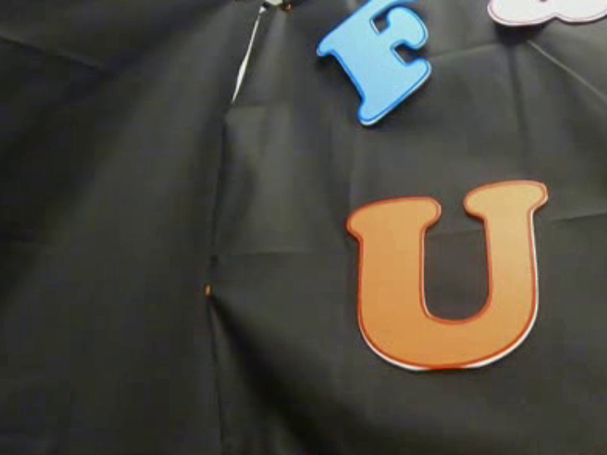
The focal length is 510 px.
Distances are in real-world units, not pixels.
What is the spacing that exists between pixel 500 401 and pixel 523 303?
14.9cm

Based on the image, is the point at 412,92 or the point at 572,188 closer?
the point at 572,188

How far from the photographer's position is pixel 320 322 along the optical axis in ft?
2.393

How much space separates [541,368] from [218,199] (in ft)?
2.209

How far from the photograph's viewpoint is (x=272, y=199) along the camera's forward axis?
87.2 centimetres

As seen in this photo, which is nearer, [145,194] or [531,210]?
[531,210]

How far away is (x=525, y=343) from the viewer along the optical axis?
55.7 cm

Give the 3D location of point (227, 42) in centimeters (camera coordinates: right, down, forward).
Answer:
(-20.1, -47.1, 105.5)

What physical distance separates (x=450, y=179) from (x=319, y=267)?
0.256m

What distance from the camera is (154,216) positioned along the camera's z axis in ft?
2.844

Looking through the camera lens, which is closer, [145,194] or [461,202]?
[461,202]

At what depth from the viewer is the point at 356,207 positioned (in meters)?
0.792

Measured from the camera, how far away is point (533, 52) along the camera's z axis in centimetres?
68.8

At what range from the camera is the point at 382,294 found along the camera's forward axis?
0.694 metres

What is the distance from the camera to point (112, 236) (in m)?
0.810

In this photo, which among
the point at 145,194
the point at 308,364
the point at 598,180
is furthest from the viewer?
the point at 145,194

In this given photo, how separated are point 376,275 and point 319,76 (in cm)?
50.5

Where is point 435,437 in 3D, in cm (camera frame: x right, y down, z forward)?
(15.9, 31.3, 57.5)

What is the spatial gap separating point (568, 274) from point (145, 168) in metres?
0.737

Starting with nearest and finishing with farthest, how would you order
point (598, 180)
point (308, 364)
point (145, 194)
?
1. point (598, 180)
2. point (308, 364)
3. point (145, 194)

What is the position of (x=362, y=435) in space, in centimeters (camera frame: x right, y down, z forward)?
(6.8, 33.1, 63.6)

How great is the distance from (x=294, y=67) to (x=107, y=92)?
0.394 metres

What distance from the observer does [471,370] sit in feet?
1.917
